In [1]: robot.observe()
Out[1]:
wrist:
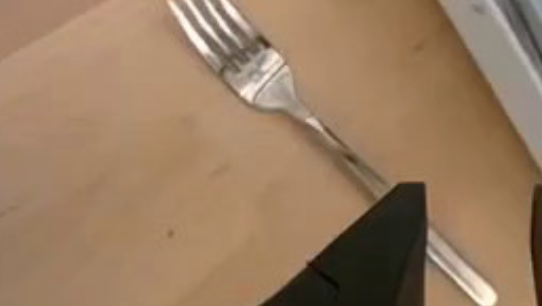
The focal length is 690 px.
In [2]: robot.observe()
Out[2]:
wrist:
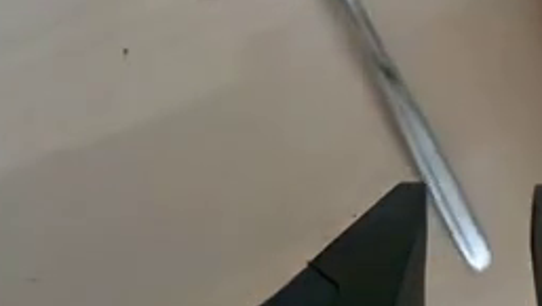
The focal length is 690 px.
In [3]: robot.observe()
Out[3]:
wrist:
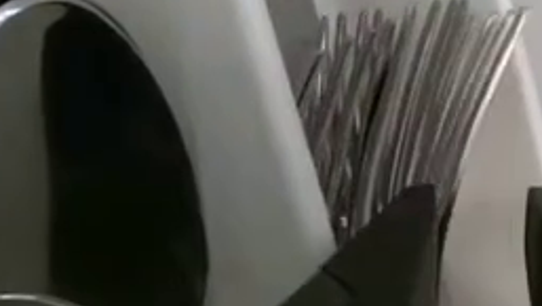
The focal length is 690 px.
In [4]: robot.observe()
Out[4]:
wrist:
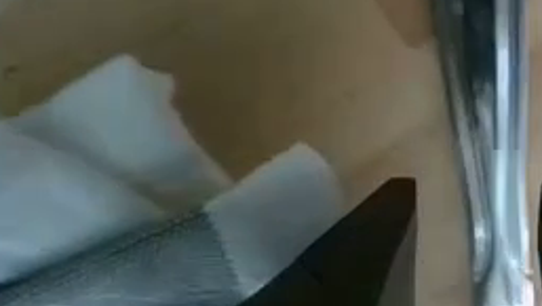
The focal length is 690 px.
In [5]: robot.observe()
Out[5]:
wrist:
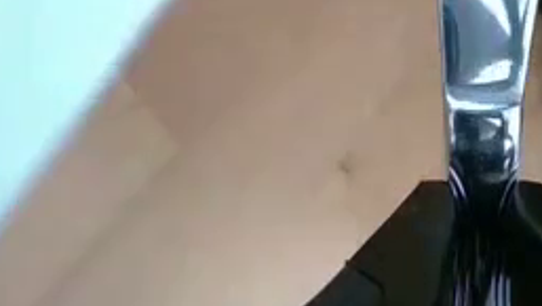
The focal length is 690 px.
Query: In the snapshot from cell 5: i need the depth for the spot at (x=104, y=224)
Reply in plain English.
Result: That's 180 mm.
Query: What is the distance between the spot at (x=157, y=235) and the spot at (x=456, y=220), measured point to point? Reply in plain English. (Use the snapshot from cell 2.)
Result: Best guess: 93 mm.
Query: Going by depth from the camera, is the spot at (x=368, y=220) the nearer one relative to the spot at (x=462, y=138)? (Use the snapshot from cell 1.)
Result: Yes
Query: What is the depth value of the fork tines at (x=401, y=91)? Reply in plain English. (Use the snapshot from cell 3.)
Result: Maybe 129 mm.
